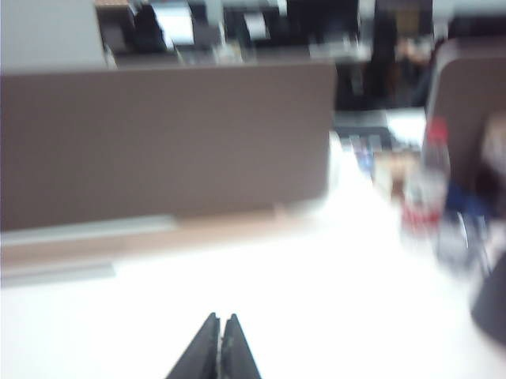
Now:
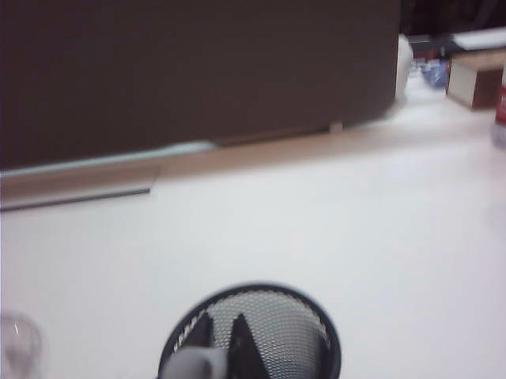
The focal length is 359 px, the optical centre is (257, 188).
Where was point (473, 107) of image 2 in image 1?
[392, 198]
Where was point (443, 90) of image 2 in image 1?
[370, 179]
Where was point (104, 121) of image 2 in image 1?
[73, 199]
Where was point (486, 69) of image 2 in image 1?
[399, 173]
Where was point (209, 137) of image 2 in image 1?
[168, 216]
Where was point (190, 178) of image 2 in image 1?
[149, 257]
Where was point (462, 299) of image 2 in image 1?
out of view
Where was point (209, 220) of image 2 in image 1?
[164, 307]
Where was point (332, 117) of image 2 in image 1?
[275, 204]
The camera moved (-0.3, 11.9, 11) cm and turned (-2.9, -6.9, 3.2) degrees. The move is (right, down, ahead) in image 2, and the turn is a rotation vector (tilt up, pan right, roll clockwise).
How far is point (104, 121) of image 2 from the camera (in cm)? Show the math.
Match in image 1: (73, 199)
Lens distortion: small
Without the rotation = (73, 199) rotated by (2.9, 6.9, -3.2) degrees = (125, 189)
Shift in y = 189 − 121 = 68 px
Pixels from centre = 189 − 188 = 1 px
Depth = (focal length × move down − pixels from centre × move ahead) / shift = (359 × 11.9 − 1 × 11) / 68 = (4272.1 − 11) / 68 = 4261.1 / 68 = 62.7 cm
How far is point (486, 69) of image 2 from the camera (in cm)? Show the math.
Match in image 1: (399, 173)
Lens distortion: small
Without the rotation = (399, 173) rotated by (2.9, 6.9, -3.2) degrees = (451, 144)
Shift in y = 144 − 69 = 75 px
Pixels from centre = 144 − 188 = -44 px
Depth = (focal length × move down − pixels from centre × move ahead) / shift = (359 × 11.9 − (-44) × 11) / 75 = (4272.1 − (-484)) / 75 = 4756.1 / 75 = 63.4 cm
